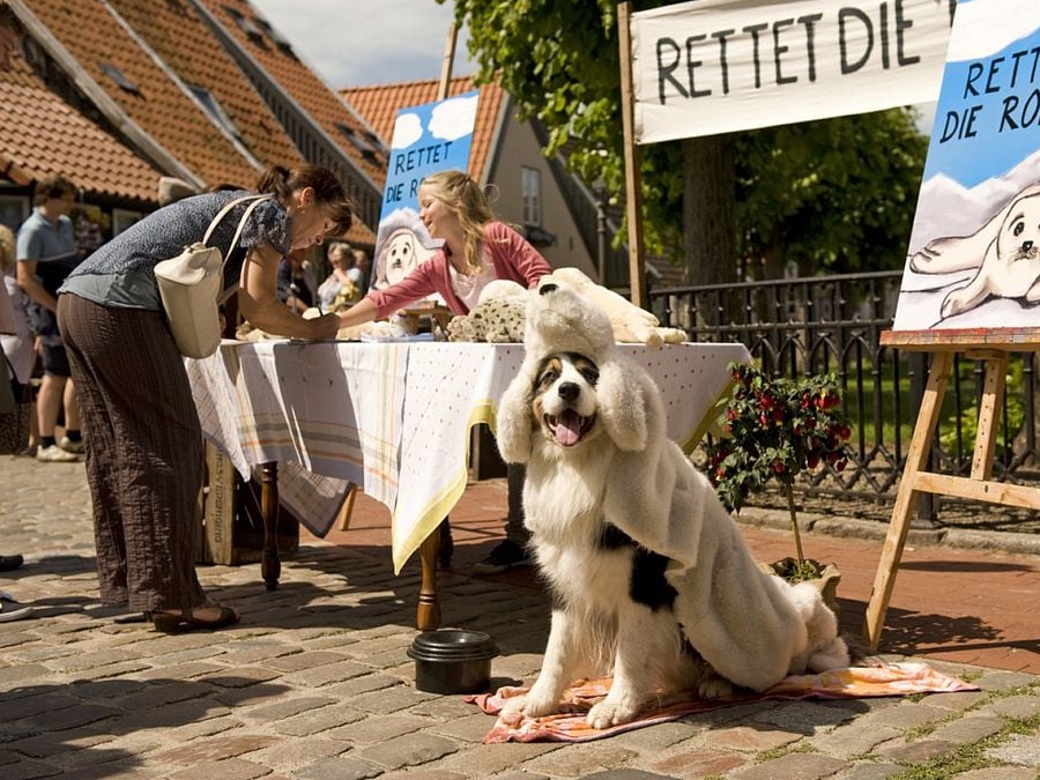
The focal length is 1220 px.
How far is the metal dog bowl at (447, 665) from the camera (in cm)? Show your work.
Edge pixels: (408, 654), (497, 654)
Physical span: about 29.9 cm
Apparent span = 497 - 408 = 89 px
Depth = focal length * physical span / apparent span = 1220 * 29.9 / 89 = 409.9 cm
